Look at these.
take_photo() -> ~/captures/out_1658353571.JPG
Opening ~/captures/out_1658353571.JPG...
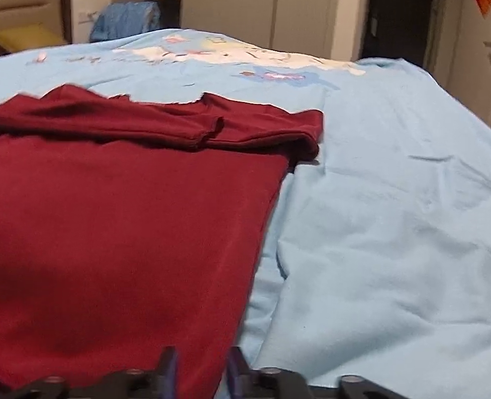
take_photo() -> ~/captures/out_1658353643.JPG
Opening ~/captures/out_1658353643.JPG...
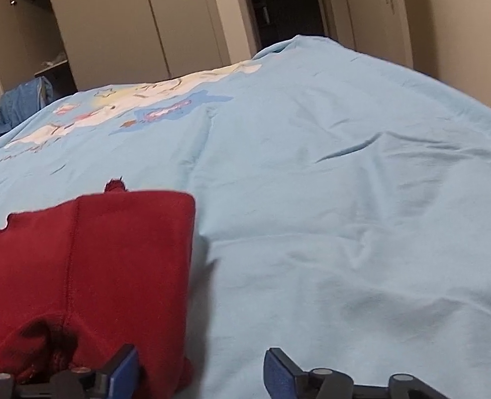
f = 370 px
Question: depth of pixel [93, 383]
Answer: 3.4 inches

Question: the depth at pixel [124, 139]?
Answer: 26.8 inches

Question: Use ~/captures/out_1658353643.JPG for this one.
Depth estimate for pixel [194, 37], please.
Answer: 106.4 inches

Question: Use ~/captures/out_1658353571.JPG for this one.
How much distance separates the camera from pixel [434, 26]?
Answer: 142.7 inches

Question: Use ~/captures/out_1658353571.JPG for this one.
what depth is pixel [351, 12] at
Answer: 103.2 inches

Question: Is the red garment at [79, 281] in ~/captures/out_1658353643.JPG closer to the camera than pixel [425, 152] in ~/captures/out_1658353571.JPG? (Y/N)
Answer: Y

